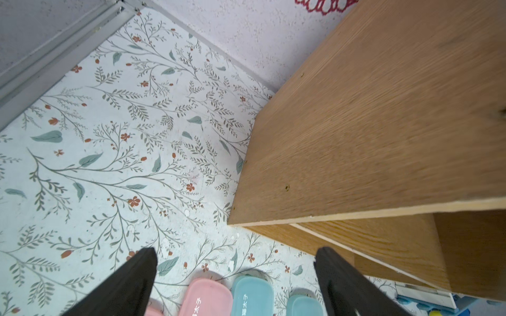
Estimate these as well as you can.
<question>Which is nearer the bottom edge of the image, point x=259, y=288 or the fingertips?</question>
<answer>Point x=259, y=288</answer>
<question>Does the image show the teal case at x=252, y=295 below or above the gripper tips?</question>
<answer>Below</answer>
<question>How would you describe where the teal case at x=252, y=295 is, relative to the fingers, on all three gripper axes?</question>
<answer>Right 18 millimeters / down 229 millimeters / forward 97 millimeters</answer>
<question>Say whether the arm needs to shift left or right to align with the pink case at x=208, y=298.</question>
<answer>Left</answer>
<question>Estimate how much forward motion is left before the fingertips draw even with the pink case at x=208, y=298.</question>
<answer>82 millimeters</answer>
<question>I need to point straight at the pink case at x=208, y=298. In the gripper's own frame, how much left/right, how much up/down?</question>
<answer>Left 47 millimeters / down 204 millimeters</answer>
